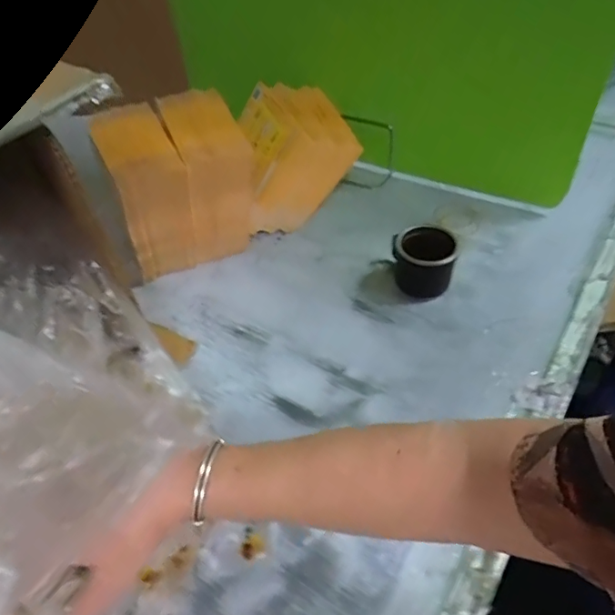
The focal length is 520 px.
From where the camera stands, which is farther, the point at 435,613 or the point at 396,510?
the point at 435,613

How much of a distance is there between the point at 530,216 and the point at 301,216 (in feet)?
0.95

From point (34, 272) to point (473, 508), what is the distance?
313 mm

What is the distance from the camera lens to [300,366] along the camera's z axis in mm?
521

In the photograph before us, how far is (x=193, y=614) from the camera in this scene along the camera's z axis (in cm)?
36.8

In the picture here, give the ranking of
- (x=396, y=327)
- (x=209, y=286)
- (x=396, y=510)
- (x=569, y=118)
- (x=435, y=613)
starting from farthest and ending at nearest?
(x=569, y=118) > (x=209, y=286) > (x=396, y=327) > (x=435, y=613) > (x=396, y=510)

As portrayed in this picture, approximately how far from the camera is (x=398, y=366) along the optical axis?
19.97 inches

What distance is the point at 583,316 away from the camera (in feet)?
1.78

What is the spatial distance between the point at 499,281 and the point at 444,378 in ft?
0.52

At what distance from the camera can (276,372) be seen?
0.52 metres

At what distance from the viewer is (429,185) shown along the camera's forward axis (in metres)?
0.70

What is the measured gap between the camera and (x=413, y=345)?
0.53 meters

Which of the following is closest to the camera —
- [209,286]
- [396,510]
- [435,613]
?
[396,510]

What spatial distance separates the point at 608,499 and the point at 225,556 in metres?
0.28

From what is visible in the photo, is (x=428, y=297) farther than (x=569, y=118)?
No

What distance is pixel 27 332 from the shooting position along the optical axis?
0.34m

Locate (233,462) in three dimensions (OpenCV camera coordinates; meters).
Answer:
(-0.044, 0.091, 0.307)

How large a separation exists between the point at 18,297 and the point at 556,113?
0.67 metres

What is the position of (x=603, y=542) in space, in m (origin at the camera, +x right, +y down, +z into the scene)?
(0.122, 0.097, 0.214)

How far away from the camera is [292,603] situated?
1.231ft

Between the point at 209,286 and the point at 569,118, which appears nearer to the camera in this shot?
the point at 209,286

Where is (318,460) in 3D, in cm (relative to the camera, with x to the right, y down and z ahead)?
(0.6, 8.7, 29.6)

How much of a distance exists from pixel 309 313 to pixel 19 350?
317 mm
